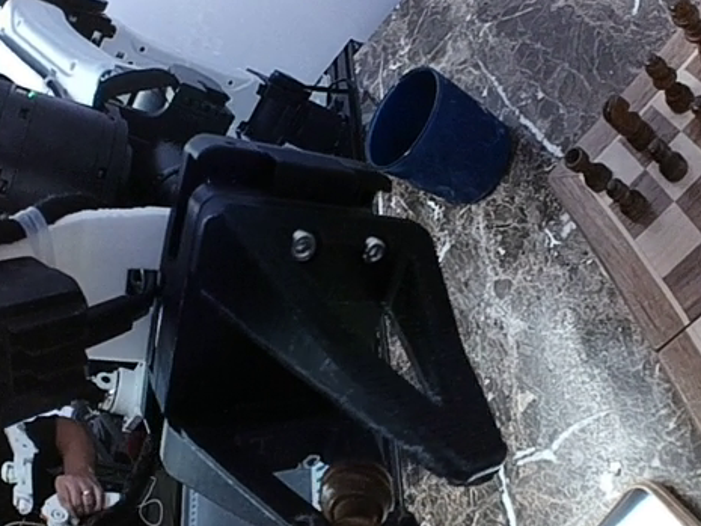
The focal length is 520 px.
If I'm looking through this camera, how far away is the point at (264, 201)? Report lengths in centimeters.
12.3 centimeters, roughly.
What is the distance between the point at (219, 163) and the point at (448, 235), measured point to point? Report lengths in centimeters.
Best guess: 31.8 centimeters.
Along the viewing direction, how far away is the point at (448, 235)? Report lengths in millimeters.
Estimated at 425 millimeters.
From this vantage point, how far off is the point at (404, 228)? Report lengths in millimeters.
That's 142 millimeters.
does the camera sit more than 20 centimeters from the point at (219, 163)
no
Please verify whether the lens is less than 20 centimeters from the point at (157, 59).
no
